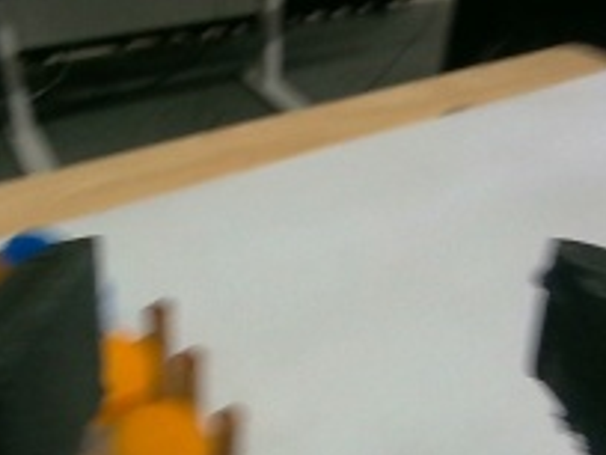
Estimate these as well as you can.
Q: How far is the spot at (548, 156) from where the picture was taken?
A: 513 millimetres
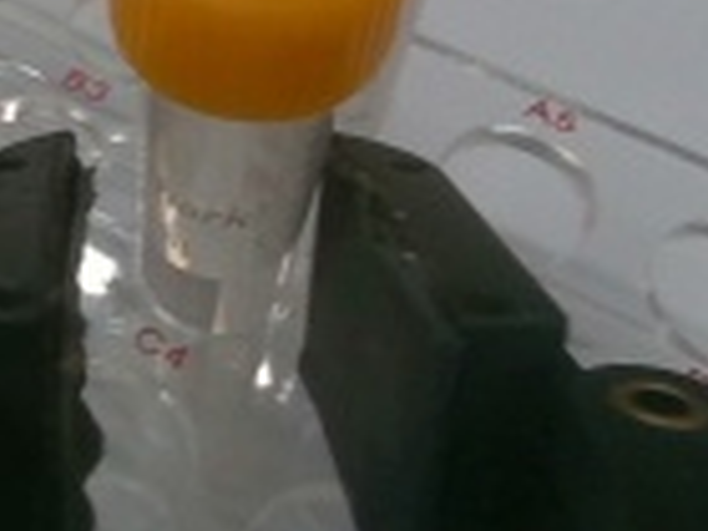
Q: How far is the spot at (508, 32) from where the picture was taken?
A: 231 millimetres
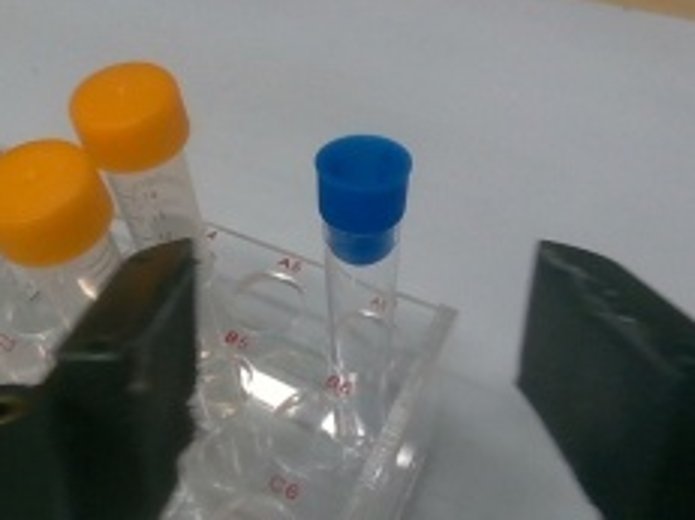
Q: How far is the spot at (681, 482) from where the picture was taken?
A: 73 millimetres
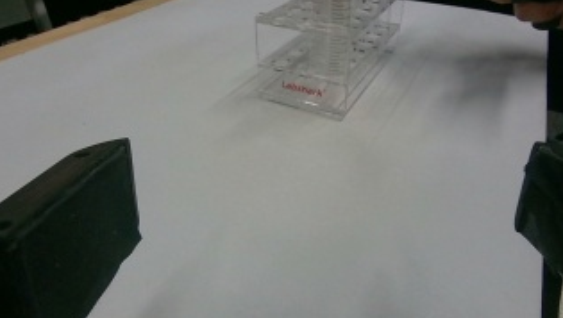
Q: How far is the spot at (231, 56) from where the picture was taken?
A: 411 millimetres
